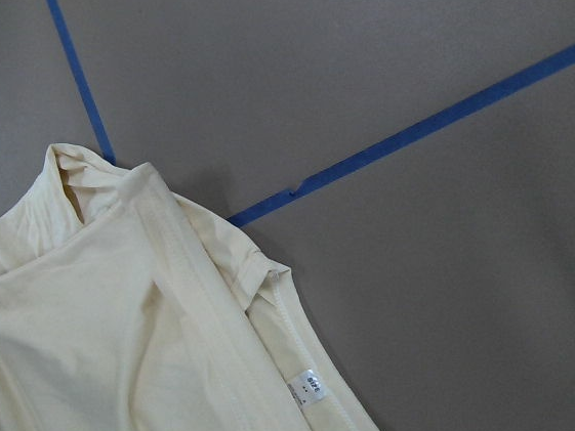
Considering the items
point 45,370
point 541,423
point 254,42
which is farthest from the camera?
point 45,370

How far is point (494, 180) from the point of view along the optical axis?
0.922ft

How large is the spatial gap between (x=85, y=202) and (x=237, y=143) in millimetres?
142

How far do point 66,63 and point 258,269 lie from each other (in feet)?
0.805

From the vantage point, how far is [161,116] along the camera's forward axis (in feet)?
1.181

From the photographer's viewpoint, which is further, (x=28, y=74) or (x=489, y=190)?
(x=28, y=74)

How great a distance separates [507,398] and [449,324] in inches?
2.04

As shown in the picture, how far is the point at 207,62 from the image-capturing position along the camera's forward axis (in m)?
0.347

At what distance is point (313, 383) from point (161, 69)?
255mm

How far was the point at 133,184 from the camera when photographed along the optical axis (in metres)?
0.366

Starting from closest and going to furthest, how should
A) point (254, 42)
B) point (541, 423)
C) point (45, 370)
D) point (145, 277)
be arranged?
point (541, 423), point (254, 42), point (145, 277), point (45, 370)

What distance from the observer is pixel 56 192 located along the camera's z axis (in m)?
0.393

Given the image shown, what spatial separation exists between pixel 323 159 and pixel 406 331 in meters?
0.121

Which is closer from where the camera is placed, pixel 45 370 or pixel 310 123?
pixel 310 123

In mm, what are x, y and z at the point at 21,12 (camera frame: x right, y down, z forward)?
(-237, -181, 413)

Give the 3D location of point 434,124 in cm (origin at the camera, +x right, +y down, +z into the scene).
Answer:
(9.0, -5.6, 29.0)

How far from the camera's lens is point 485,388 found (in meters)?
0.283

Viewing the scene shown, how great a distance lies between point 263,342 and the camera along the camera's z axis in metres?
0.329

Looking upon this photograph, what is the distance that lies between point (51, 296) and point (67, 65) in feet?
0.634

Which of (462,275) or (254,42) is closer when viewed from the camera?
(462,275)

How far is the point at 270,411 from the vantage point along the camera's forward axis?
322mm

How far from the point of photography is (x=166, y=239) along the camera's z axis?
13.66 inches

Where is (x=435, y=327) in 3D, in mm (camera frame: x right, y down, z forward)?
(90, 68, 292)
